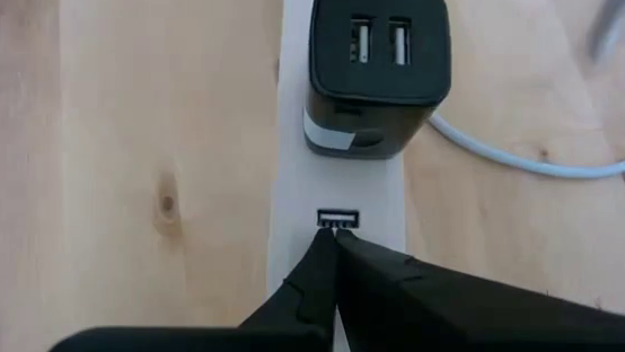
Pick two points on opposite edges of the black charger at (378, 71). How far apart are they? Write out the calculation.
Actual span ≈ 3.3 cm
Endpoints: (310, 66), (450, 77)
Span in the image = √((450 - 310)² + (77 - 66)²) = 140 px
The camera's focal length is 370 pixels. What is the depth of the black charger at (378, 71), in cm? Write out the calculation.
Depth = focal length · actual span / span in the image = 370 · 3.3 / 140 = 8.7 cm
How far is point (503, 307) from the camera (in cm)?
5.1
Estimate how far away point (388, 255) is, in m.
0.088
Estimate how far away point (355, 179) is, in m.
0.116
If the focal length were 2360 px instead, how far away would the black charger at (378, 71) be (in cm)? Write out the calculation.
Depth = focal length · actual span / span in the image = 2360 · 3.3 / 140 = 55.6 cm
